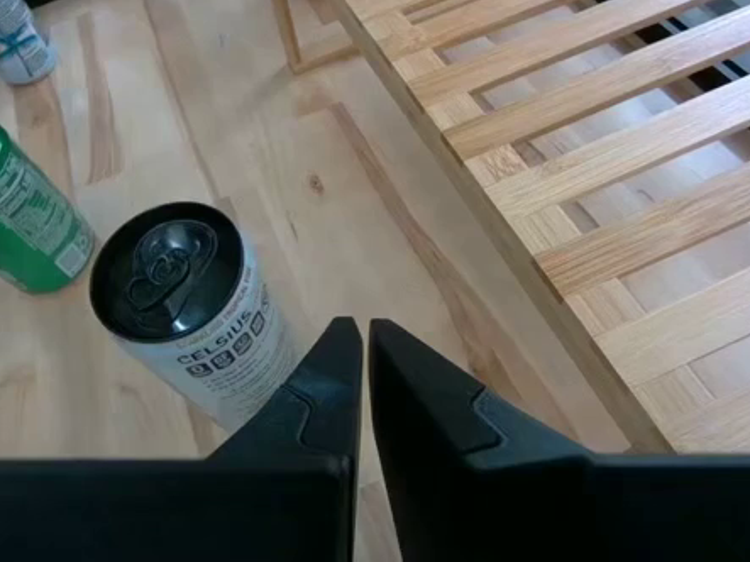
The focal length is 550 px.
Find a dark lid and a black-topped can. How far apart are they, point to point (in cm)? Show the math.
Dark lid: at (168, 263), depth ≈ 19.0 cm
Black-topped can: at (183, 305), depth ≈ 18.0 cm
Offset across the image ≈ 1.6 cm
Depth offset = 19.0 − 18.0 = 1.0 cm
Distance = √(offset across the image² + depth offset²) = √(1.6² + 1.0²) = 1.9 cm
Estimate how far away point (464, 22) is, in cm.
20.9
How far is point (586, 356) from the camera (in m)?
0.14
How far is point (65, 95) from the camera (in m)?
0.49
